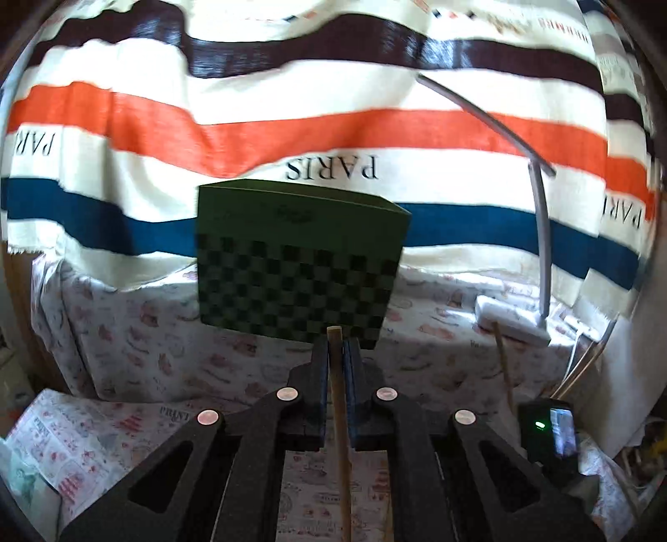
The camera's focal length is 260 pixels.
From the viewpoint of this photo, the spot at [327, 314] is 222 mm away.
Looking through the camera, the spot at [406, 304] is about 338 mm away.
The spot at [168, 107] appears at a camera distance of 178 mm.
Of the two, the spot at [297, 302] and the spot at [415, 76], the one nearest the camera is the spot at [297, 302].
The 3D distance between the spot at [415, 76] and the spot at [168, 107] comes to 311 mm.
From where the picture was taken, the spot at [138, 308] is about 247 mm away.
